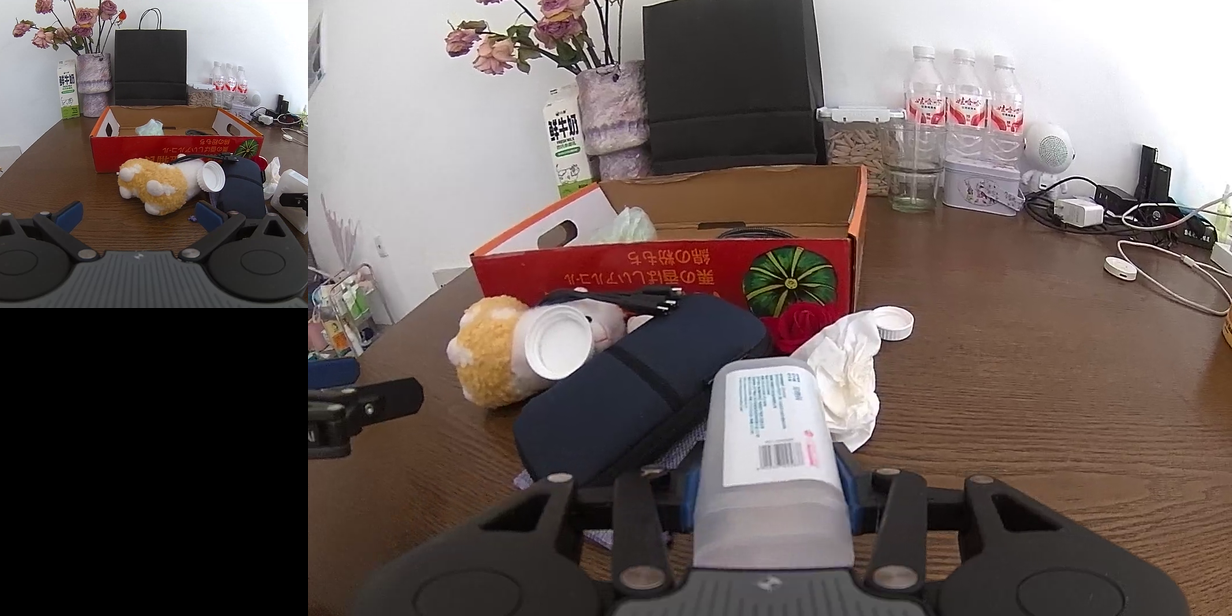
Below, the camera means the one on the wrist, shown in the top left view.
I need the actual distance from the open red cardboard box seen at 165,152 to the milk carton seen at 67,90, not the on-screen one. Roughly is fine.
510 mm
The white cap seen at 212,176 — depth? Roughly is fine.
228 mm
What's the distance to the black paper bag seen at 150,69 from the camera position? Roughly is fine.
573 mm
